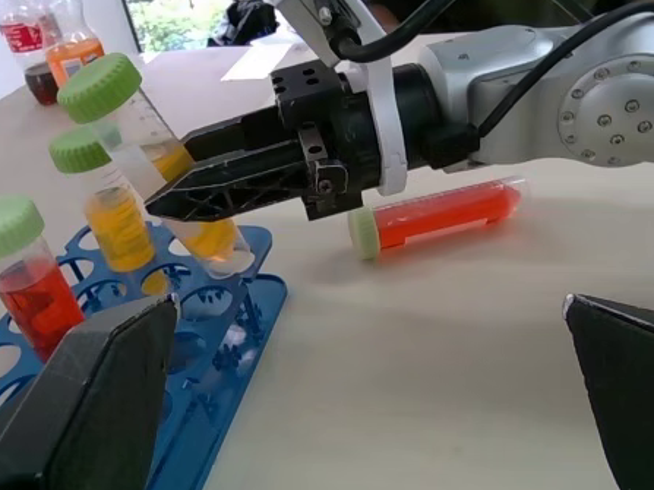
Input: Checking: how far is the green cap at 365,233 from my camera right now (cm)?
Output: 36.4 centimeters
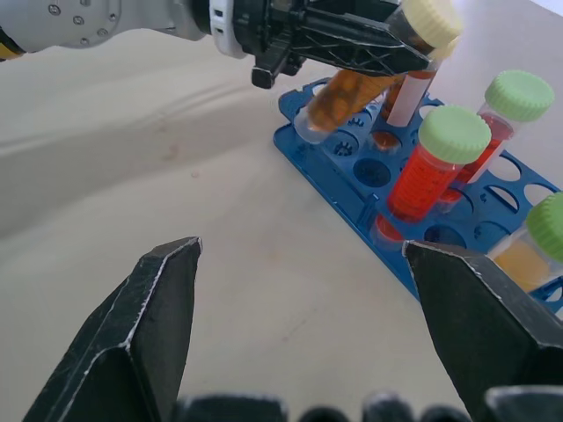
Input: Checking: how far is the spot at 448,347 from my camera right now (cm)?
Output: 8.0 centimeters
